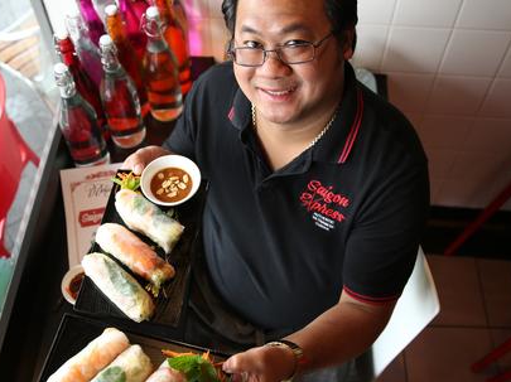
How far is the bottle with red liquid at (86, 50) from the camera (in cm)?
136.1
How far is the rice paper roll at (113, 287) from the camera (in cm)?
100.0
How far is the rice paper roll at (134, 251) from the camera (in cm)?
104.4
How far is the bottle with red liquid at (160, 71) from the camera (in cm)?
143.0
